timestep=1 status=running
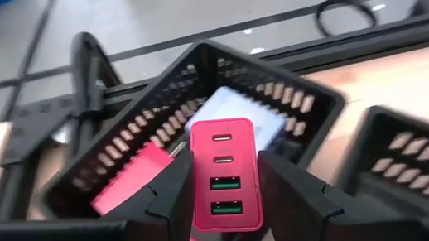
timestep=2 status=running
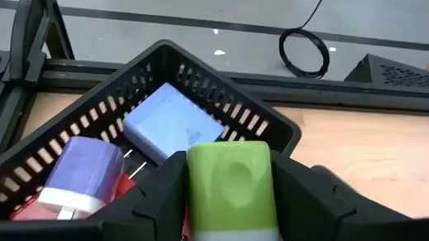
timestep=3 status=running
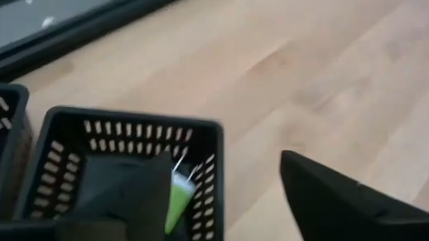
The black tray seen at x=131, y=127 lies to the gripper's left.
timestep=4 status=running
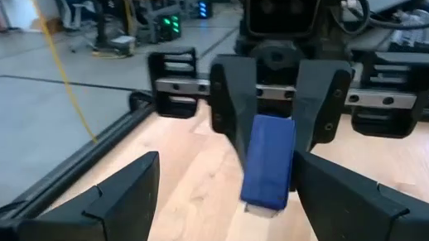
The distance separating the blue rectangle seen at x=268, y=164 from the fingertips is two centimetres.
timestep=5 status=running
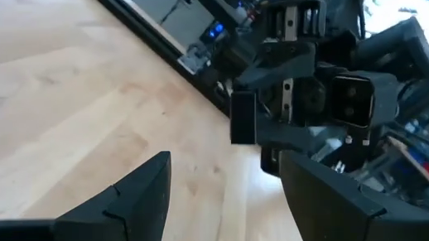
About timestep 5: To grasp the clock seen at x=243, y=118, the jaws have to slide right.
